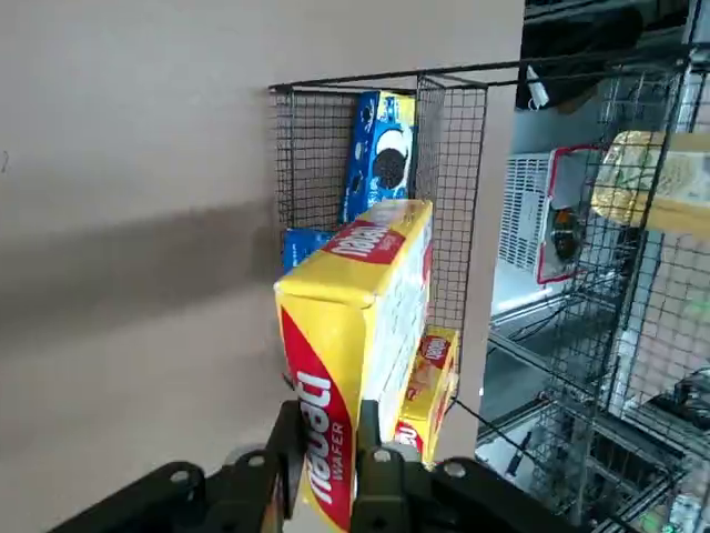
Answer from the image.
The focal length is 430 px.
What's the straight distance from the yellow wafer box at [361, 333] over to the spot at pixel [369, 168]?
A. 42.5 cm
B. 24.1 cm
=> A
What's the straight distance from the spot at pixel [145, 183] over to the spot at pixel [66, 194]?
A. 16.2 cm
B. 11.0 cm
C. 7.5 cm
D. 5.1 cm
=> C
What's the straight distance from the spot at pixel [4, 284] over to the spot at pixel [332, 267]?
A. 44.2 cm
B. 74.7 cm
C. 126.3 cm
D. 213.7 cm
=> A
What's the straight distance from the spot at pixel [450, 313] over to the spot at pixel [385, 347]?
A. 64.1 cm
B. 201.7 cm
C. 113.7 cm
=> A
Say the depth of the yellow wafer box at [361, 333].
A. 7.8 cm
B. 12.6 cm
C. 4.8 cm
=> B
